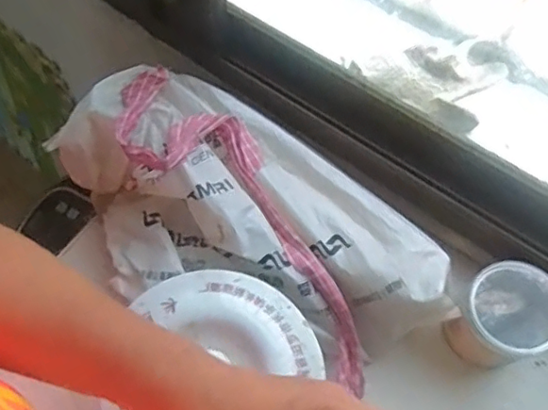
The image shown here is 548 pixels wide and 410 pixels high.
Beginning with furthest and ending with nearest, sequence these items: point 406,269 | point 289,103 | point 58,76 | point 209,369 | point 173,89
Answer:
point 58,76, point 289,103, point 173,89, point 406,269, point 209,369

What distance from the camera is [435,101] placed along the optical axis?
67.5 cm

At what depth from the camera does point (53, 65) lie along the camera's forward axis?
99.6cm

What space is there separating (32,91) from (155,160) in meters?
0.865

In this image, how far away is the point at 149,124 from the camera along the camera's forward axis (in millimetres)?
552

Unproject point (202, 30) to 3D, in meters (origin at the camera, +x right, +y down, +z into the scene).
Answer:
(-0.083, -0.202, 0.651)

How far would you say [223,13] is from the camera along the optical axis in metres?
0.623

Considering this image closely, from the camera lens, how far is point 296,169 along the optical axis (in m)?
0.600

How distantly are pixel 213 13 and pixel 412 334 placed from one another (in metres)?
0.400

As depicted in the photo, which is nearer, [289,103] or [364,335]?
[364,335]

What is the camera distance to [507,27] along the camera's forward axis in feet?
2.252

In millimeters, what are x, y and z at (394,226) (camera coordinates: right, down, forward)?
(117, 22, 569)

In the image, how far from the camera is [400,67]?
2.251 ft

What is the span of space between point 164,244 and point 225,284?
11.5cm

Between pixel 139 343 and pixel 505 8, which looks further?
pixel 505 8

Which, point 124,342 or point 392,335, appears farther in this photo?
point 392,335

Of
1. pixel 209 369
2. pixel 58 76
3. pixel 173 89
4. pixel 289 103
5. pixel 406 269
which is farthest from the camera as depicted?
pixel 58 76

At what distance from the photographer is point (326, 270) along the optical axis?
543 mm

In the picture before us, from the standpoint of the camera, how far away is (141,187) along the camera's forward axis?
1.855 feet

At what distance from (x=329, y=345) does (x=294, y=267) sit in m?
0.084

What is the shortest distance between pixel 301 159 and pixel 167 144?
148 millimetres

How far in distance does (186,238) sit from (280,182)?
113mm

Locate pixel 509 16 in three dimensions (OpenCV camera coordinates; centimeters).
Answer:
(26.5, -21.4, 67.9)
